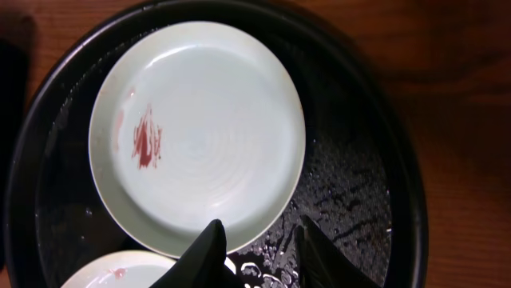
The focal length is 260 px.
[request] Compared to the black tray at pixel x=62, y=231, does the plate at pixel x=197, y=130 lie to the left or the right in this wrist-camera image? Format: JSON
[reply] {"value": "right"}
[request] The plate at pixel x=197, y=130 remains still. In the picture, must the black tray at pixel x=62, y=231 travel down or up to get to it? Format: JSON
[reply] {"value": "up"}
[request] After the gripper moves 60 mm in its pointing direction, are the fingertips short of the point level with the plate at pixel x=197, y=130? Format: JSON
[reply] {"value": true}
